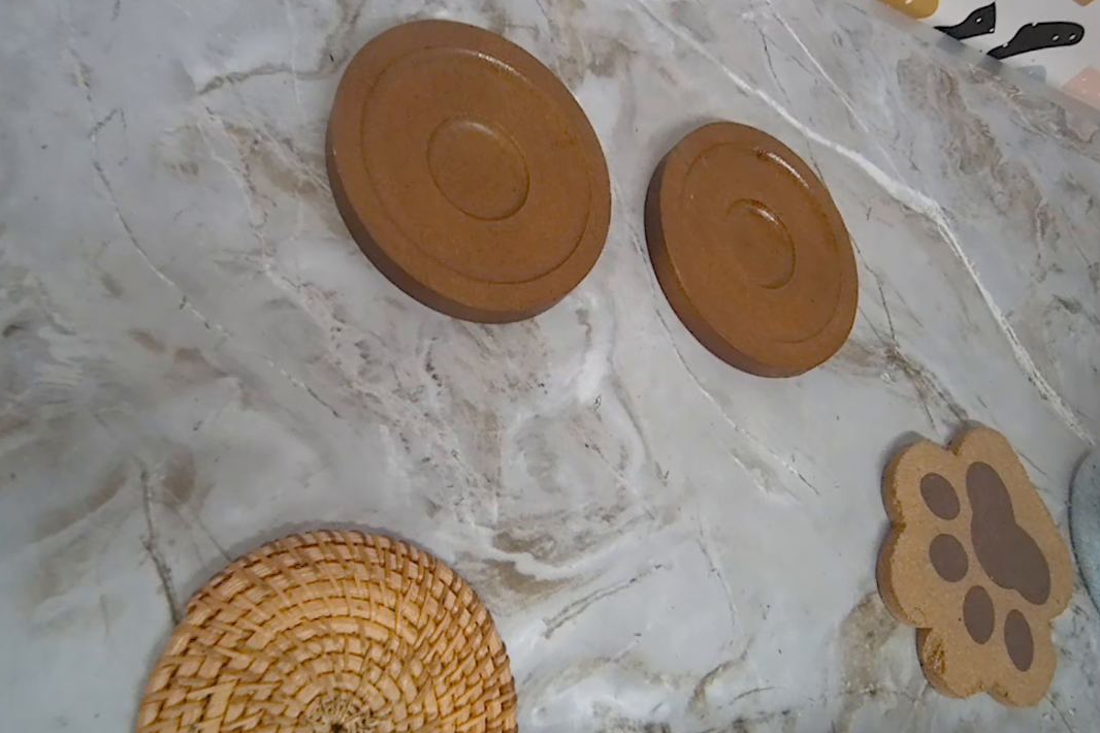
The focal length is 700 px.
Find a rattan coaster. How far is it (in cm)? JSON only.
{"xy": [327, 707], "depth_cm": 19.4}
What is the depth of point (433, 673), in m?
0.207
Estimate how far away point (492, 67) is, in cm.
26.4
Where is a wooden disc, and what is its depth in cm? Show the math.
Pixel: (472, 191)
Endpoints: (360, 49), (569, 290)
Size in the image = √((569 - 360)² + (290 - 49)²) = 319 px
True size ≈ 10.7 cm
Depth = focal length · true size / size in the image = 700 · 10.7 / 319 = 23.5 cm
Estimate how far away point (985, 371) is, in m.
0.359
